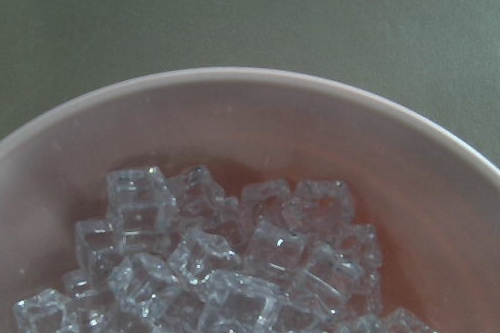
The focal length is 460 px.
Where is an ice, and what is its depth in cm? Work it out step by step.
Location: (202, 253)
Edge pixels: (182, 279), (223, 238)
Size in the image = √((223 − 182)² + (279 − 238)²) = 58 px
Real size ≈ 2.2 cm
Depth = focal length × real size / size in the image = 460 × 2.2 / 58 = 17.4 cm
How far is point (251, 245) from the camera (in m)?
0.174
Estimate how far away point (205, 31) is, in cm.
21.5
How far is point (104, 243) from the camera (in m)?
0.176
